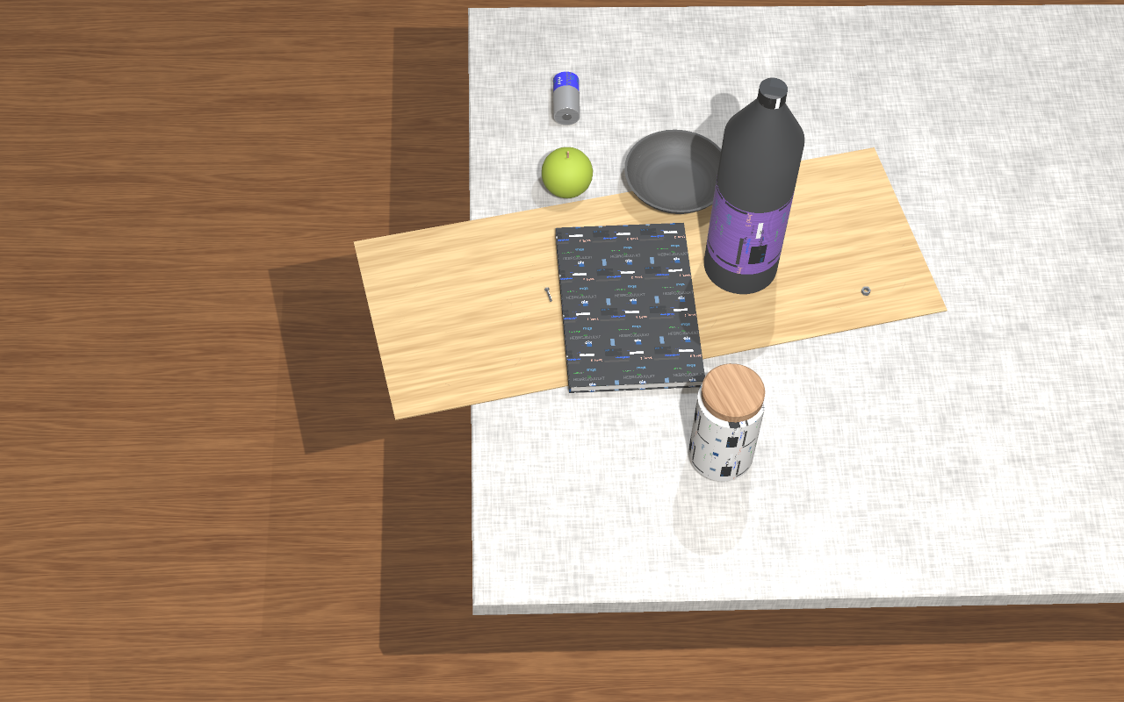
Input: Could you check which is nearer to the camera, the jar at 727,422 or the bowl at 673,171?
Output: The jar.
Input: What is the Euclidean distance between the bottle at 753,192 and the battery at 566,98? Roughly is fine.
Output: 0.4 m.
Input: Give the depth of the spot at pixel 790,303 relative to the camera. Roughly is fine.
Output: 2.1 m.
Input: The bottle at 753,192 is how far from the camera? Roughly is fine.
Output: 2.0 m.
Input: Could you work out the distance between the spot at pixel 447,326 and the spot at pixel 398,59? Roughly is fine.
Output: 1.4 m.
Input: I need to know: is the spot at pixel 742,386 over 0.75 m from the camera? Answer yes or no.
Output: Yes.
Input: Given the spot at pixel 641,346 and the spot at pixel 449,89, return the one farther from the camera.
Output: The spot at pixel 449,89.
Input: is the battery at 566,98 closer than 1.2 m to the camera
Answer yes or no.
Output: No.
